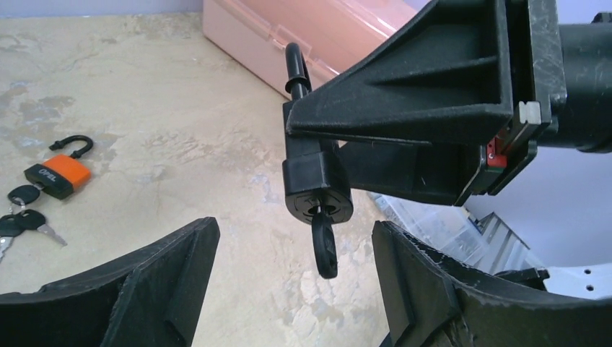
From which side should air be blown at the padlock to move it toward the photo's middle, right or left?

left

Looking at a transparency of this image from its reverse side, is the padlock to the right or left?

right

Would lifting the key at (30, 220) straight up in the picture leave it on the right side of the image?

no

